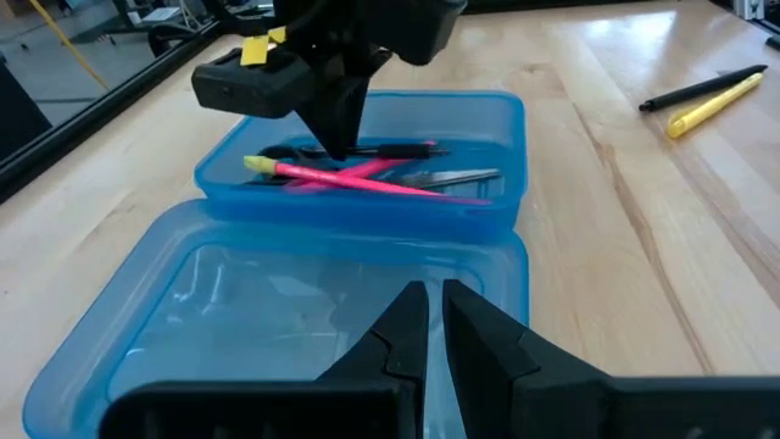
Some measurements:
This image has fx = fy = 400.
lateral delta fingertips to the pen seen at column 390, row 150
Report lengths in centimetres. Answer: Left 1.3 centimetres
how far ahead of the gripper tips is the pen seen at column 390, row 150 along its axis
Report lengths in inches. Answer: 8.2 inches
